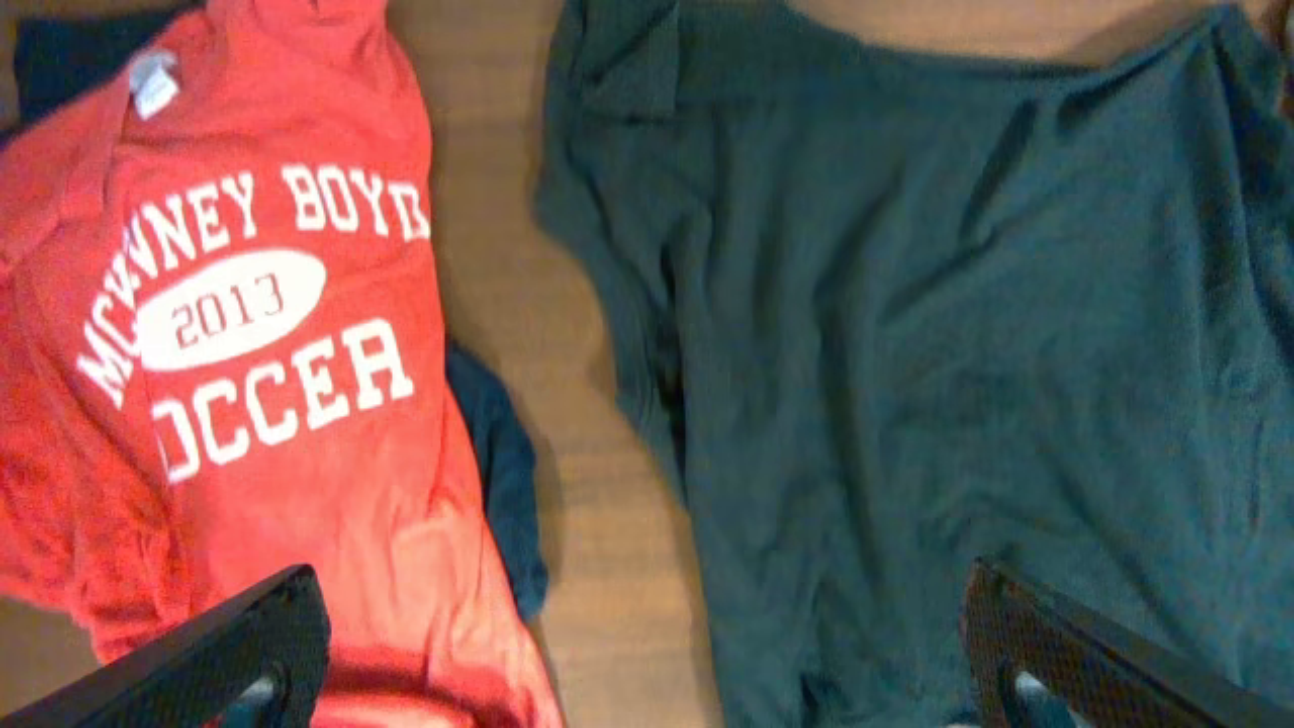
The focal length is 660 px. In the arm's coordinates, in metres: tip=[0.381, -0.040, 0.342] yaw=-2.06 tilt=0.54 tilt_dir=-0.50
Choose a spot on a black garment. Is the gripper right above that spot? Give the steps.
Black garment: pixel (937, 255)
Where the gripper would land: (644, 460)
Gap right in the image ≈ 0.204 m
Gap up in the image ≈ 0.143 m
Image right, in the arm's axes = (cos(yaw), sin(yaw)) = (cos(-2.06), sin(-2.06)) = (-0.470, -0.883)
Image up, in the arm's axes = (-sin(yaw), cos(yaw)) = (0.883, -0.470)
Move = gap right × image right + gap up × image up = 0.204 × (-0.470, -0.883) + 0.143 × (0.883, -0.470) = (0.030, -0.247) m
New position = tip + move = (0.381, -0.040) + (0.030, -0.247) = (0.411, -0.287) m
Distance to move = √(0.030² + (-0.247)²) = 0.249 m
Lined up (within 0.02 m)? 0.249 ≥ 0.02, so no
